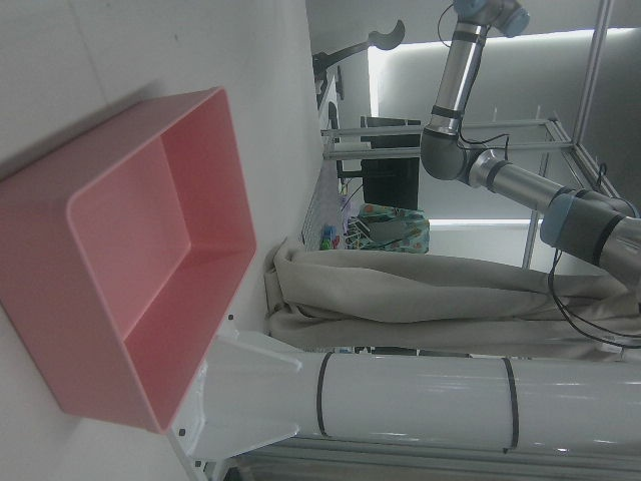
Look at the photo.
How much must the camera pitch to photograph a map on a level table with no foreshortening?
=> 80°
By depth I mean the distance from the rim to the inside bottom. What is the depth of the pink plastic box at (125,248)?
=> 0.099 m
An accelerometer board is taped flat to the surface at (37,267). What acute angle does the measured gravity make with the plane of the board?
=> 5°
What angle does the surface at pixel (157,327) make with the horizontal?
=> 88°
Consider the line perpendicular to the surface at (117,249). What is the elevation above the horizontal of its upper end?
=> 89°
